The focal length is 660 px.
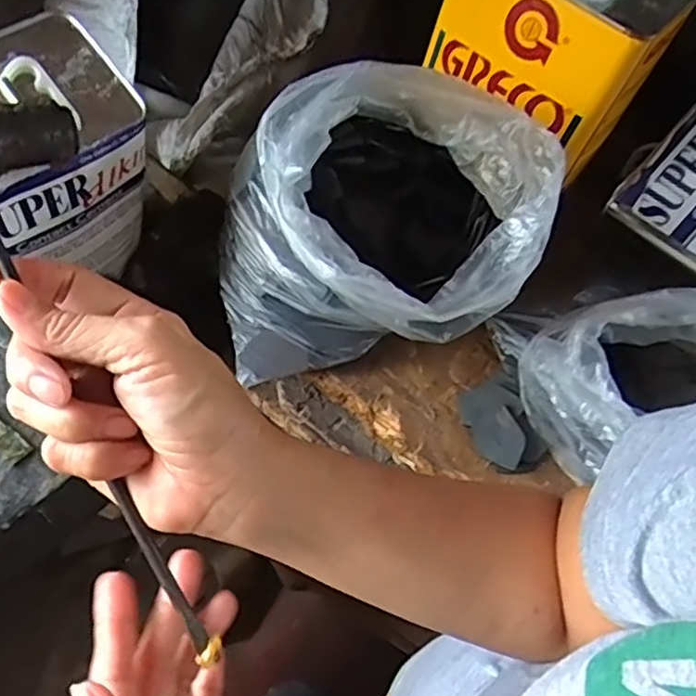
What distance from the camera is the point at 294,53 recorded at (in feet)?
2.828

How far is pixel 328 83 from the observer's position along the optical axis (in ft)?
1.434

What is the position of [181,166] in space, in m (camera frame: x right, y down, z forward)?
(-0.200, -0.216, 0.782)

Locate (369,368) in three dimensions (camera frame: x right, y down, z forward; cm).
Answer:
(1.7, 1.8, 55.2)

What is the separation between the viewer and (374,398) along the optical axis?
540mm

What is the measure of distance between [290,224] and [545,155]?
0.628 ft

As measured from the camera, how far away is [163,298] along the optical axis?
0.586 meters

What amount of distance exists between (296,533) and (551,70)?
1.346 ft

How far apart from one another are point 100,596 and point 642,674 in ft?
0.682

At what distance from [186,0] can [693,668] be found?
0.911 metres

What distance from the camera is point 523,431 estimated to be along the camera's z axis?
1.748ft

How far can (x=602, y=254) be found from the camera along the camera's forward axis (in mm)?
593

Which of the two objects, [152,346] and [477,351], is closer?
[152,346]

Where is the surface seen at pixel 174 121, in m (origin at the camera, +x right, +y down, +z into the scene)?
(-0.218, -0.282, 0.817)

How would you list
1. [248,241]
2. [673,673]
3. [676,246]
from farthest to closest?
[676,246] > [248,241] > [673,673]

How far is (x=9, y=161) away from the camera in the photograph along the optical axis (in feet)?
0.824

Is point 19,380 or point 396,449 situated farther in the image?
point 396,449

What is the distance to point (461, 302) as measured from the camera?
45.3 cm

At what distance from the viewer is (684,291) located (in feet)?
1.752

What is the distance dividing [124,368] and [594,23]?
413 millimetres

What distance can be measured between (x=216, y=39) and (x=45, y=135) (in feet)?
2.275

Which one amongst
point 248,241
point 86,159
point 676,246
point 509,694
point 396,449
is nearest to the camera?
point 509,694

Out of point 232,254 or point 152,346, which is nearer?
point 152,346
